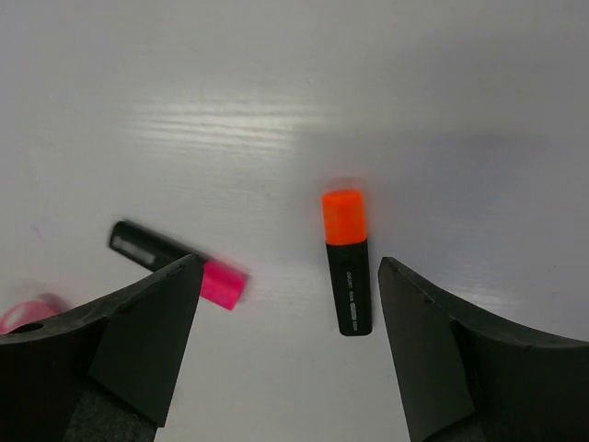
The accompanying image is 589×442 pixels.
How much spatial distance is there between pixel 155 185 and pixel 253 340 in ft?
0.45

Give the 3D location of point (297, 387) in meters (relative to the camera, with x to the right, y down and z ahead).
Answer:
(-0.004, 0.135, 0.288)

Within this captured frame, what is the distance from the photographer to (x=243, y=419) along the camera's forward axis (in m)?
0.30

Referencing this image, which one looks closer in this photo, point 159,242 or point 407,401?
point 407,401

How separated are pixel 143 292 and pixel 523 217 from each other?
226 millimetres

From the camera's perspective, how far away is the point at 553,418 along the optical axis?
0.05m

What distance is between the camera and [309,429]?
0.30 m

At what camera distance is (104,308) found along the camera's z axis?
9.1 centimetres

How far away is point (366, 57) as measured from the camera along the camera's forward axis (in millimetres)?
214

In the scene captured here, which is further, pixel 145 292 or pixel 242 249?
pixel 242 249

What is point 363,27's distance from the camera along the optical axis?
0.21 m

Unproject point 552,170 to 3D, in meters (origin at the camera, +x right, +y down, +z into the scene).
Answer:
(0.153, -0.029, 0.218)

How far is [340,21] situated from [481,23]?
0.08m

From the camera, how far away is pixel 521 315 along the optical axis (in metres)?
0.25

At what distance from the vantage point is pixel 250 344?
282 mm

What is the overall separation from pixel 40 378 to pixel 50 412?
0.01 m

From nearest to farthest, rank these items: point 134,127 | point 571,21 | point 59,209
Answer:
point 571,21 → point 134,127 → point 59,209

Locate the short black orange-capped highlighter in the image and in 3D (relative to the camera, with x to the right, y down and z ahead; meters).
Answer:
(346, 261), at (0.029, 0.028, 0.236)
